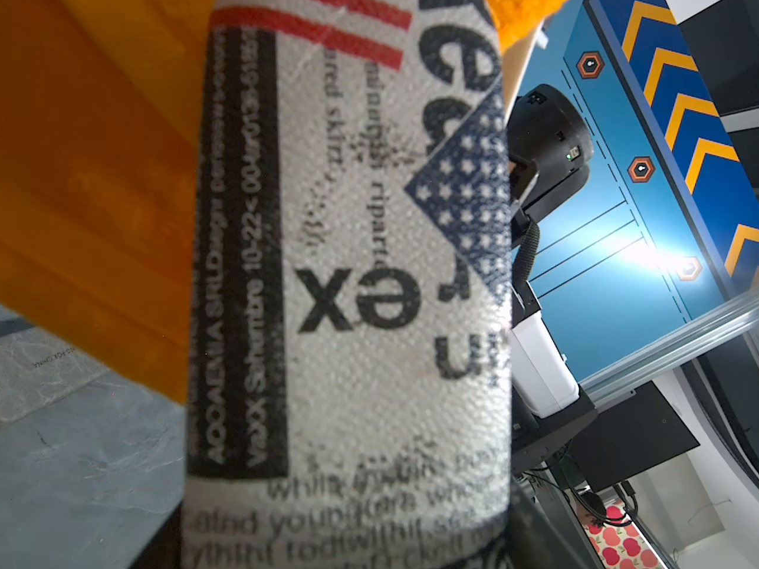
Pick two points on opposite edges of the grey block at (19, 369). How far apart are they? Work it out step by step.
Actual span ≈ 6.5 cm
Edges: (5, 335), (37, 409)
Apparent span = √((37 − 5)² + (409 − 335)²) = 81 px
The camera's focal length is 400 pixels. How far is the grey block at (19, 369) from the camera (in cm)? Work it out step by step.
Depth = focal length × actual span / apparent span = 400 × 6.5 / 81 = 32.1 cm
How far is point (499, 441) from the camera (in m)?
0.073
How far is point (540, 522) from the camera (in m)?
0.080
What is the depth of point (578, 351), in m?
0.772
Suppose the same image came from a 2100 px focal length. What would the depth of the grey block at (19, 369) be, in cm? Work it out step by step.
Depth = focal length × actual span / apparent span = 2100 × 6.5 / 81 = 168.5 cm
